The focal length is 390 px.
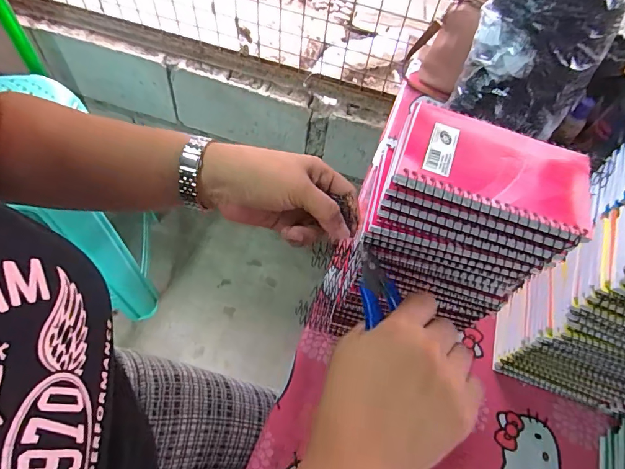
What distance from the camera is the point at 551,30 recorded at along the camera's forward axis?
0.503 metres

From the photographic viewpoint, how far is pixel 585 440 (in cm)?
45.9

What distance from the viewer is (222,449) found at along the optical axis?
0.469 metres

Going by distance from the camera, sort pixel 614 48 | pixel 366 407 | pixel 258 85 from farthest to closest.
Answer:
pixel 258 85 > pixel 614 48 > pixel 366 407

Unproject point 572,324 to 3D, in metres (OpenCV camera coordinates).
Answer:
(0.245, 0.084, 0.370)

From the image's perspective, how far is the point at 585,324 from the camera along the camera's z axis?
0.361 metres

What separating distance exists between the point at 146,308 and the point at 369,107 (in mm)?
869

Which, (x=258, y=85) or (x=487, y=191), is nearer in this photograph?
(x=487, y=191)

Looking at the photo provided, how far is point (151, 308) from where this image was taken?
3.901 feet

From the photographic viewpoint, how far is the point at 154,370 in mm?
486

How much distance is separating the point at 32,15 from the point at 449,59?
1101mm

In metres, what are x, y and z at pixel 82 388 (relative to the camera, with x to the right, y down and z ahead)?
(-0.136, 0.091, 0.233)

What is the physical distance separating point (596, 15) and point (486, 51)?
0.426 ft

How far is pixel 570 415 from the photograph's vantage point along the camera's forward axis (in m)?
0.471

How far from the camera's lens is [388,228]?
30.2 cm

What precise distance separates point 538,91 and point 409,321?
481 millimetres

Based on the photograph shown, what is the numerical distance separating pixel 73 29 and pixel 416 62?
92.6 centimetres

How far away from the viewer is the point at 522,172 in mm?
270

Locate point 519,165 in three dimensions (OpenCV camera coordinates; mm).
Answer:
(144, -48, 274)

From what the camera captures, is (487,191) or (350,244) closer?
(487,191)

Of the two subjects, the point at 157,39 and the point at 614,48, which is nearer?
the point at 614,48

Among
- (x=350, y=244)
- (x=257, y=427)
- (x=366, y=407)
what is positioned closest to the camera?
(x=366, y=407)
